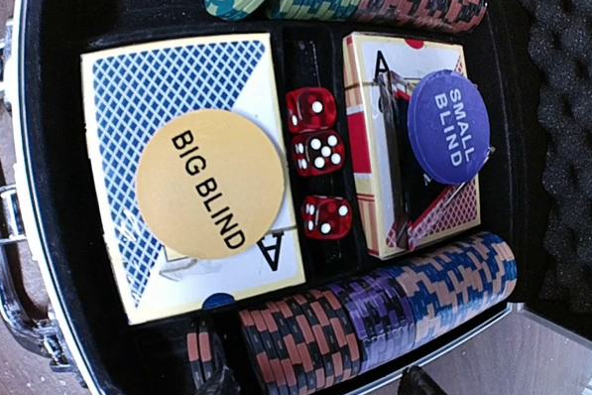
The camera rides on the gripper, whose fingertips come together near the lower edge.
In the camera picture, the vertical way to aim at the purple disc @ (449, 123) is up.
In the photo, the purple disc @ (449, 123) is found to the right of the gripper.
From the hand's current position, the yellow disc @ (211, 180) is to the left.
